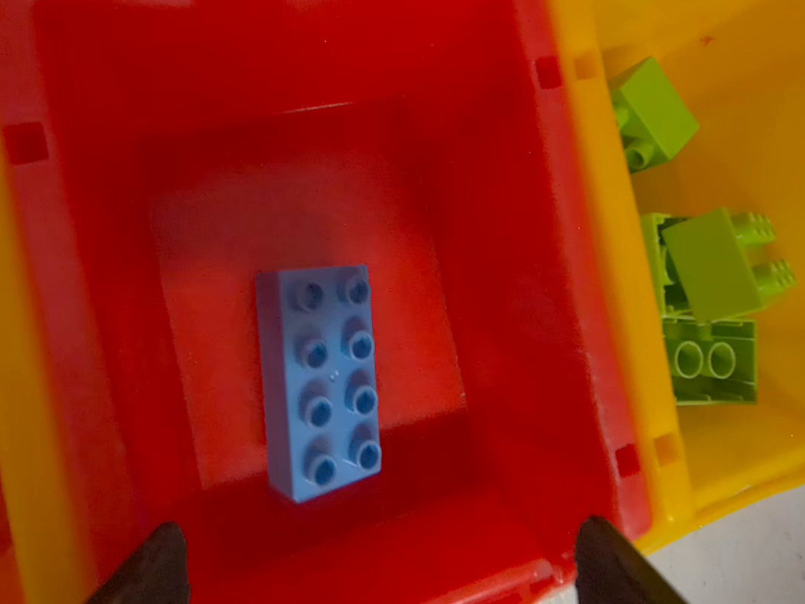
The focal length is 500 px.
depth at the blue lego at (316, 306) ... 15 cm
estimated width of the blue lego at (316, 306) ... 3 cm
